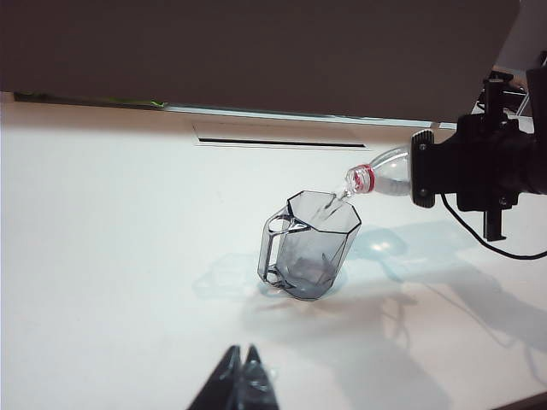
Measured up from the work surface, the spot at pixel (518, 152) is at 8.4 inches.
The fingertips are 9.1 inches off the work surface.
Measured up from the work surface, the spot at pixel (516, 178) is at 7.6 inches.
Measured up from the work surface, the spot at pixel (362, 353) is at 0.0 inches.
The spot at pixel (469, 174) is 6.9 inches above the work surface.
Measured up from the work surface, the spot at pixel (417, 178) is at 6.1 inches.
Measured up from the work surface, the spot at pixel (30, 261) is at 0.0 inches.
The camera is 12.4 inches above the work surface.
